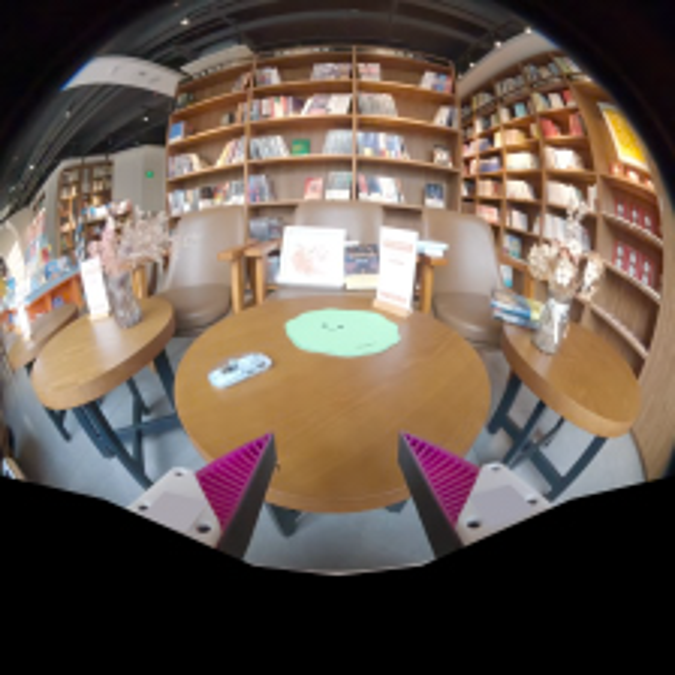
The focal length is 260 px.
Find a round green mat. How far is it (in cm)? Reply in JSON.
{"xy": [342, 332], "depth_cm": 57.7}
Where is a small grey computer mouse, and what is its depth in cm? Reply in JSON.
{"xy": [239, 369], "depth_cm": 41.9}
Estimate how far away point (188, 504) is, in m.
0.07
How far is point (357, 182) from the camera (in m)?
1.84
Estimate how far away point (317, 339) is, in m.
0.55
